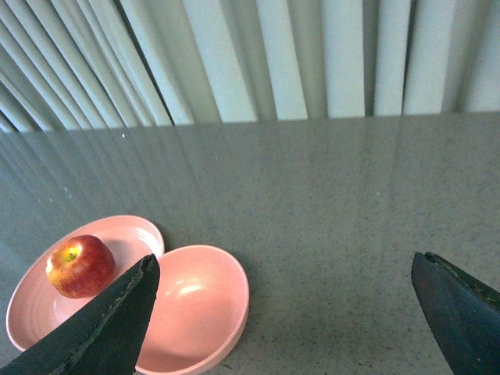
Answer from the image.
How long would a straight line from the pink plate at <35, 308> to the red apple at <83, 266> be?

0.097 meters

